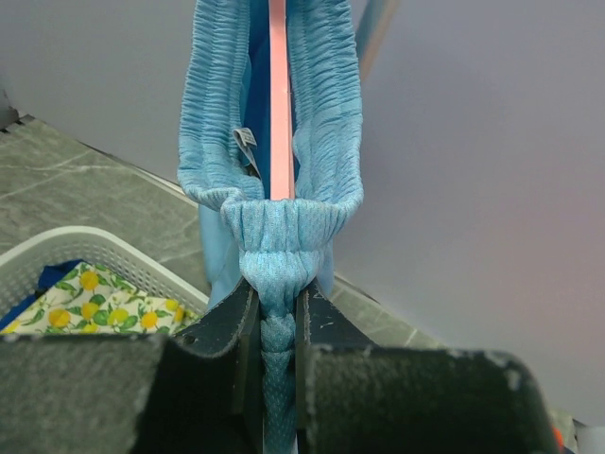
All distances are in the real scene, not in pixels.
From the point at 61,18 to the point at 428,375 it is 0.644 m.
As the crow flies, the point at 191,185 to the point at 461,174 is 0.397 m.
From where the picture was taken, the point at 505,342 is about 0.612 m away.
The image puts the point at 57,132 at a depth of 0.651 m.
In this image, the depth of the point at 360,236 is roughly 0.593 m.
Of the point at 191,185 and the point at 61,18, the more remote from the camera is the point at 61,18.
